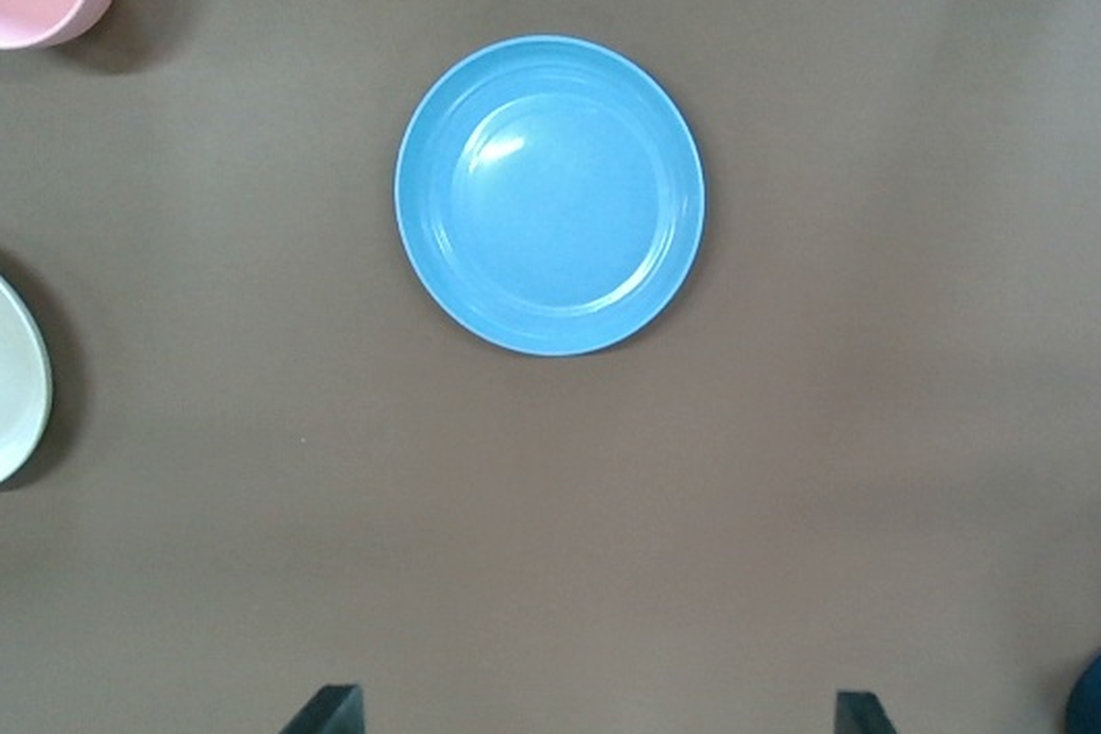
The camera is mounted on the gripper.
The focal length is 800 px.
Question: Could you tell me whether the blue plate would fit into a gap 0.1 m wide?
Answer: No

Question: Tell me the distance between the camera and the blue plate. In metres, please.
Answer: 0.523

